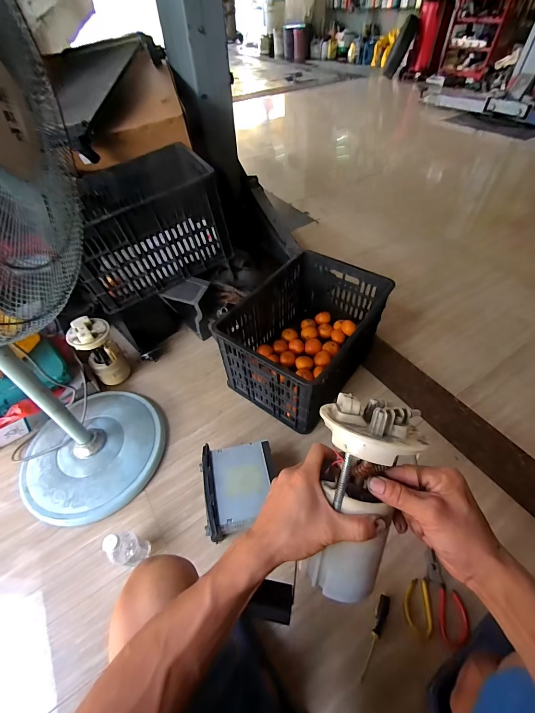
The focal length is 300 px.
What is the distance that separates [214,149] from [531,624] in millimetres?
1672

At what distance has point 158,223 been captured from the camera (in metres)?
0.850

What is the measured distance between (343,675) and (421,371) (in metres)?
0.814

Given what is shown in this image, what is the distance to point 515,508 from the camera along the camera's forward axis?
760mm

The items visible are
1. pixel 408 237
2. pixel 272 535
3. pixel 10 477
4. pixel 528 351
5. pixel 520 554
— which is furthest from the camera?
pixel 408 237

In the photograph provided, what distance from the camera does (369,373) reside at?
105.7 cm

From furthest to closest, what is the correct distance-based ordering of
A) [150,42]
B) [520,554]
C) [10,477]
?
[150,42], [10,477], [520,554]

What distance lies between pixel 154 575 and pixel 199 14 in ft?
5.296

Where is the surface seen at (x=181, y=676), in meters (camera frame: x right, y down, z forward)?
(-0.076, 0.282, 0.266)

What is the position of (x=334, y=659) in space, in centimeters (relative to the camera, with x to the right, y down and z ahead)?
(13.4, 60.6, 60.5)

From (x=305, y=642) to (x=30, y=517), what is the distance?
72.2 centimetres

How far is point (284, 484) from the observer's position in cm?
34.9

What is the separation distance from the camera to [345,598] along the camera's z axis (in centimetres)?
33.4

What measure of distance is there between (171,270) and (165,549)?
780 millimetres

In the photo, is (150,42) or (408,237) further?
(408,237)

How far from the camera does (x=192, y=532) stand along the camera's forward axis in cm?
75.1

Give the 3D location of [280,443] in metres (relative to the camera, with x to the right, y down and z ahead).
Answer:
(0.038, 0.254, 0.884)

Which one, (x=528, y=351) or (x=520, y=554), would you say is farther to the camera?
(x=528, y=351)

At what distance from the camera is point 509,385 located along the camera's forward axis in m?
0.946

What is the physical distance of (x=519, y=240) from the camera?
1373mm

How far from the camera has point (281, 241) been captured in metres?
1.363

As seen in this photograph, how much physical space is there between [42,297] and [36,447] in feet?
1.938
